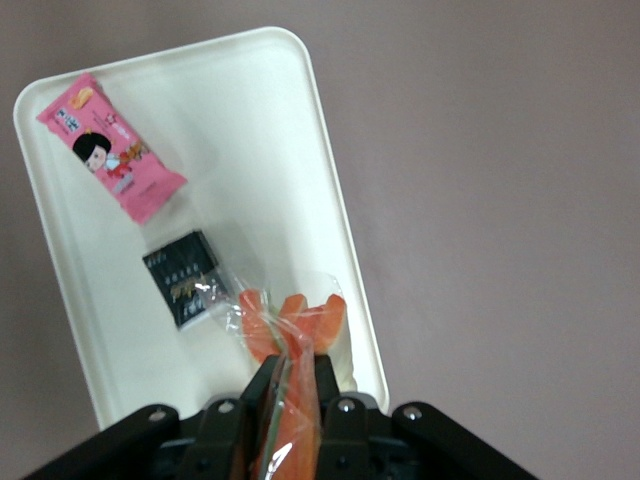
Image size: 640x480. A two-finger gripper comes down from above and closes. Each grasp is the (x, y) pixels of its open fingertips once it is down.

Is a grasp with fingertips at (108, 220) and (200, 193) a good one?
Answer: No

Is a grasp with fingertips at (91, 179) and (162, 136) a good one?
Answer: Yes

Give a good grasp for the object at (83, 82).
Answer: [[93, 178], [151, 125]]

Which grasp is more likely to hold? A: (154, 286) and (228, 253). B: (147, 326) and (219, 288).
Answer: A

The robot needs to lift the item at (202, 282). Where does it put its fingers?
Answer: [[164, 307], [238, 271]]

